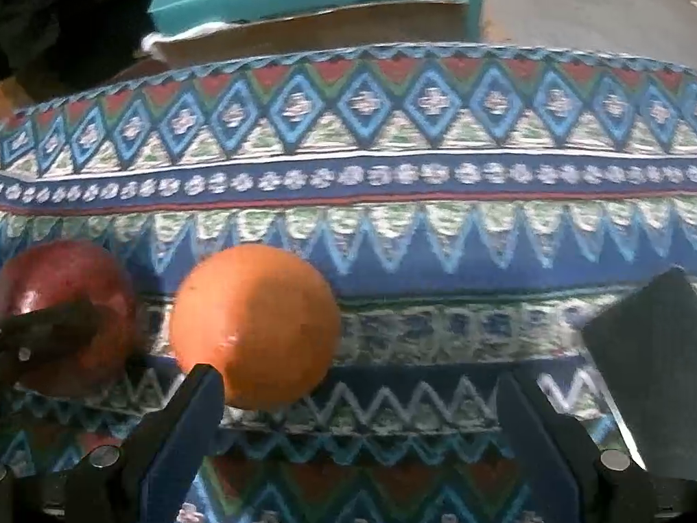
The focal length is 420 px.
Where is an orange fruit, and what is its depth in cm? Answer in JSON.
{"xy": [253, 312], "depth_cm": 13.6}
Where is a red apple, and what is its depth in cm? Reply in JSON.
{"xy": [55, 272], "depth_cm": 14.0}
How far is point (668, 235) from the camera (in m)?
0.180
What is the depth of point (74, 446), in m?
0.160
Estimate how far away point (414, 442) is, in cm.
16.1
